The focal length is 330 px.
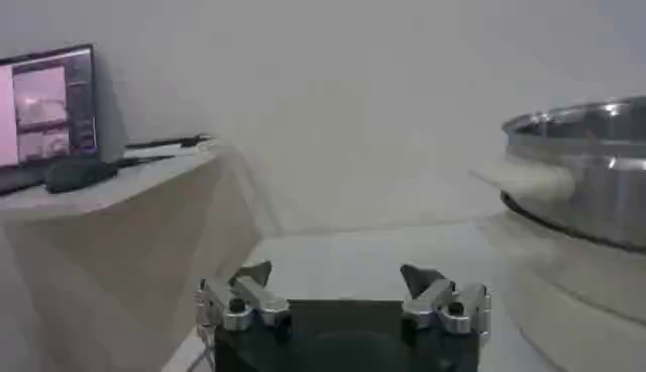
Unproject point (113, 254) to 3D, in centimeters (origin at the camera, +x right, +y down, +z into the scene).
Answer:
(-52.3, 15.8, 82.2)

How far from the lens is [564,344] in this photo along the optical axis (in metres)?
0.277

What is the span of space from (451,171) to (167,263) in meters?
0.670

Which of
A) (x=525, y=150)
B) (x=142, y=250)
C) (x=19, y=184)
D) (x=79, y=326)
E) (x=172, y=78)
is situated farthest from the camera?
(x=79, y=326)

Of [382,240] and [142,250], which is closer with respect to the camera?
[382,240]

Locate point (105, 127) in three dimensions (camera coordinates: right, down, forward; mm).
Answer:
(-489, -140, 741)

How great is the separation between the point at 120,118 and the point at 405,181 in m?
0.626

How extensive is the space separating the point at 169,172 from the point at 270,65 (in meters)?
0.279

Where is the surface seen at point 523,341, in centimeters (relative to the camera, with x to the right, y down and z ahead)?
(20.2, 15.2, 33.4)

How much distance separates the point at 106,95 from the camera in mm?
723

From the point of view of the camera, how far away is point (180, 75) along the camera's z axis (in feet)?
2.221

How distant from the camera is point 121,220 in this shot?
792 mm

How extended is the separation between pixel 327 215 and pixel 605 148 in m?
0.501

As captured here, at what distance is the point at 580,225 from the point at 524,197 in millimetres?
42

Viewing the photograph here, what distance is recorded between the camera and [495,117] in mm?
580

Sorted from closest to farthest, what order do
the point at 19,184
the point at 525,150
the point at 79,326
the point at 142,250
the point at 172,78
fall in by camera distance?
the point at 525,150 → the point at 19,184 → the point at 172,78 → the point at 142,250 → the point at 79,326

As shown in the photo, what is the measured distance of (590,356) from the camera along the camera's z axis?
25.9 centimetres

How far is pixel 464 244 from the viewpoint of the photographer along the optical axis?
0.543 metres

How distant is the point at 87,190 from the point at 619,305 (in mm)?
567

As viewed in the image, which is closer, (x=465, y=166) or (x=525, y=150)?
(x=525, y=150)

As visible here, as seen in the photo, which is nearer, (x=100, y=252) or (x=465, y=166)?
(x=465, y=166)

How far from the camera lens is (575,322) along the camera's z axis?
0.267m

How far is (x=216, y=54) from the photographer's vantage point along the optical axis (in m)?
0.651
